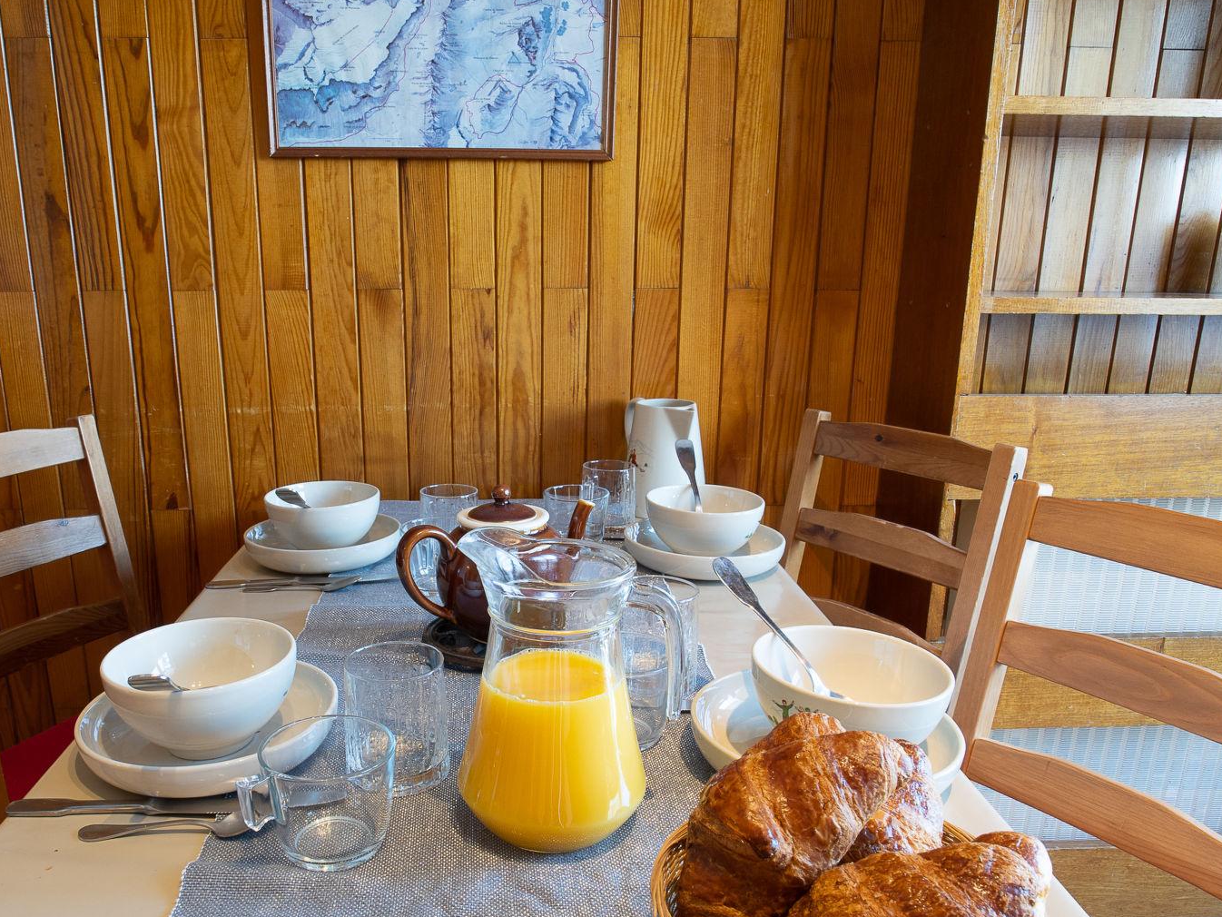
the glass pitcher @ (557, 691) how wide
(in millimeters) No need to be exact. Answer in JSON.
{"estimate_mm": 131}
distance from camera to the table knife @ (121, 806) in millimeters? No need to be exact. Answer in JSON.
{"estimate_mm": 807}
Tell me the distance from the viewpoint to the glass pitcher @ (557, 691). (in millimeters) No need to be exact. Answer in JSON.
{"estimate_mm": 732}
